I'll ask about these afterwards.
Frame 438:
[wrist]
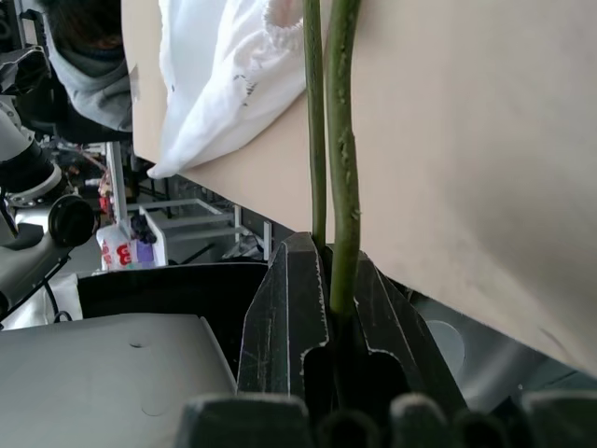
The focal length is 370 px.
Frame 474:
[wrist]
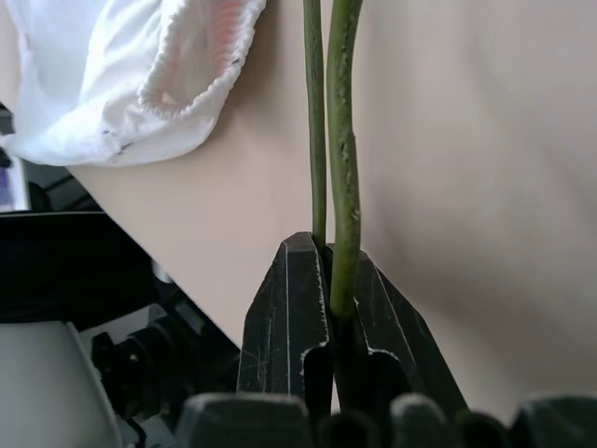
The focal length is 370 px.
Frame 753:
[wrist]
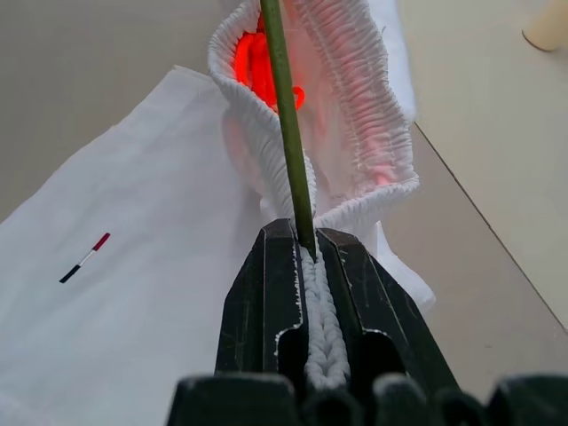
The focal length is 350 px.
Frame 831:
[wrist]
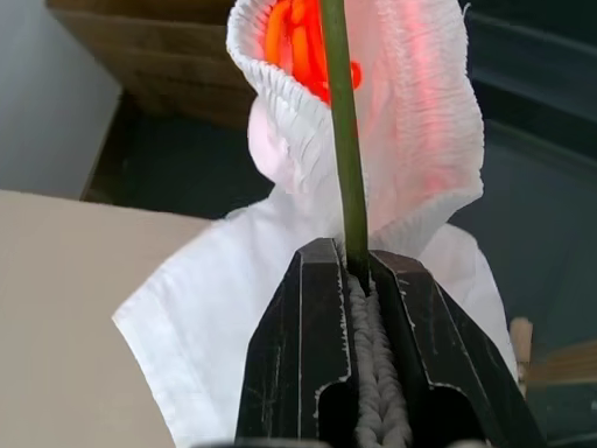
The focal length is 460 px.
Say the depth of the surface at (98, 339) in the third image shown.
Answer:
About 192mm.
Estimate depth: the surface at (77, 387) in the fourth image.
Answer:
About 324mm.
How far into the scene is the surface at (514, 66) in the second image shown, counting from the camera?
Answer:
About 90mm.
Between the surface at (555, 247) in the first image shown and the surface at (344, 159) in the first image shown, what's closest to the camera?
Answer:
The surface at (344, 159) in the first image shown.
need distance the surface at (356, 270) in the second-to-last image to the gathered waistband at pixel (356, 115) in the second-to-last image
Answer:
About 86mm.
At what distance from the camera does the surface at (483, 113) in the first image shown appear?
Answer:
About 127mm.
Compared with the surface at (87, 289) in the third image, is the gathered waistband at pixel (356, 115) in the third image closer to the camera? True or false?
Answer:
True.
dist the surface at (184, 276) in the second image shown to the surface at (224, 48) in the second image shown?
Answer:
About 126mm.
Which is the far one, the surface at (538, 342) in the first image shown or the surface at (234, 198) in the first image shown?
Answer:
The surface at (234, 198) in the first image shown.
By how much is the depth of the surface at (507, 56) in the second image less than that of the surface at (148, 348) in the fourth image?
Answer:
224mm.
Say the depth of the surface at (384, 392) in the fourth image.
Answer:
About 63mm.
